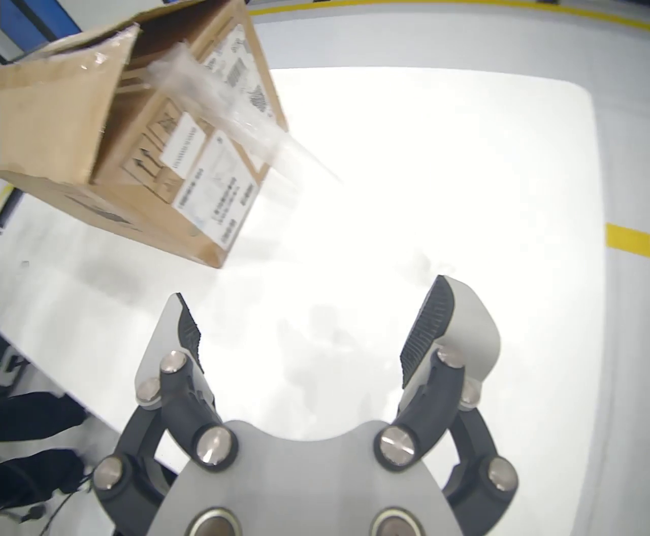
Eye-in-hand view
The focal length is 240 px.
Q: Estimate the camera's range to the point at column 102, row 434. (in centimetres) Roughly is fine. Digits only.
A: 88
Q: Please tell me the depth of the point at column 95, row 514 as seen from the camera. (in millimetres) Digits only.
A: 766
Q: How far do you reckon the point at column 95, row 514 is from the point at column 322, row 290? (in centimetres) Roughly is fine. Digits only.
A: 126
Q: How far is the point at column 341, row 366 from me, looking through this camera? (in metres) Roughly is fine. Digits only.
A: 0.24
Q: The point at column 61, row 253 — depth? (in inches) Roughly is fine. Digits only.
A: 15
